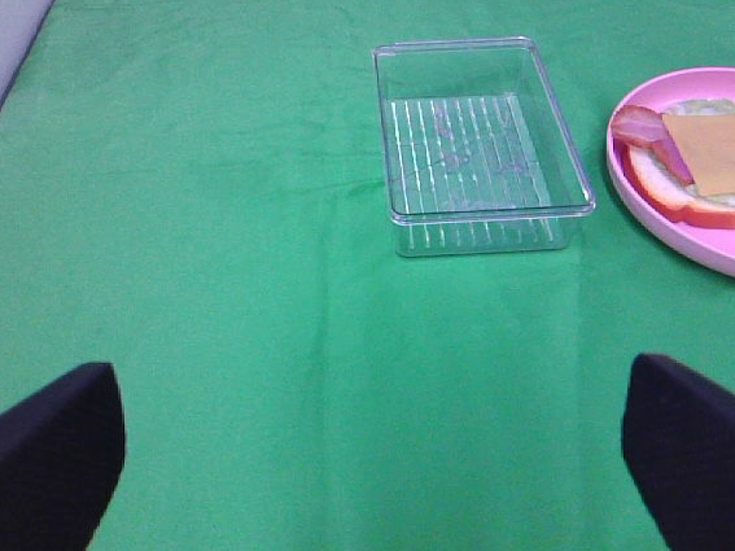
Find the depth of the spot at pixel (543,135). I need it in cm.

49.0 cm.

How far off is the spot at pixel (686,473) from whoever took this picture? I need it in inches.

I'd estimate 4.1 in.

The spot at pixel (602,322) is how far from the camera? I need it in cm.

I'd say 41.5 cm.

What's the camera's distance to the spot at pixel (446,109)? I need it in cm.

Approximately 54.2 cm.

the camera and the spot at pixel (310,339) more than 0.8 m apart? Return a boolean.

false

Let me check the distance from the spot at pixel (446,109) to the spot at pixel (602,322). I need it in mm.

Just about 230 mm.

